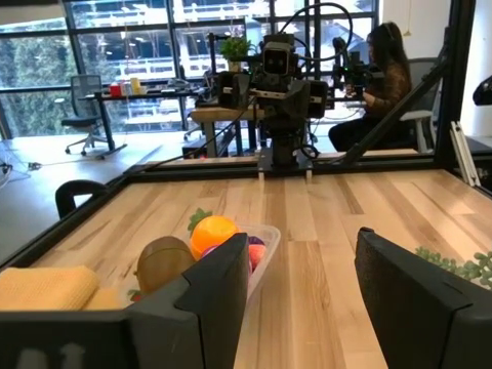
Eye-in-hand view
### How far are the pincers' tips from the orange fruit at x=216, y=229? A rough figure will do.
10 in

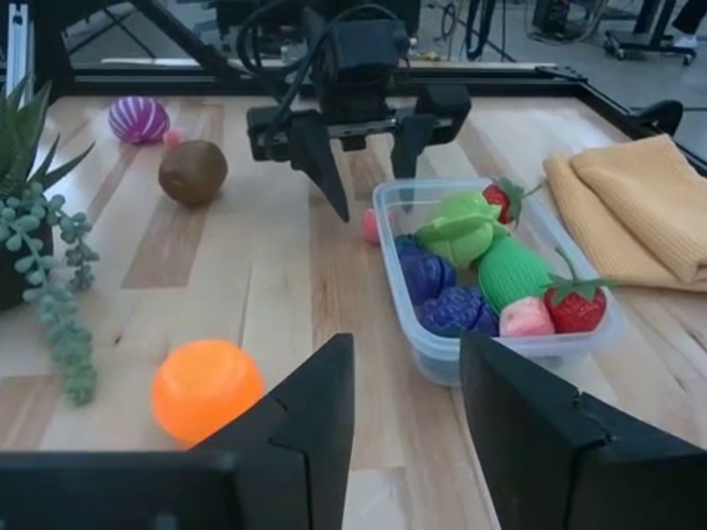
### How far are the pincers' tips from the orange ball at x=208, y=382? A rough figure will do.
6 in

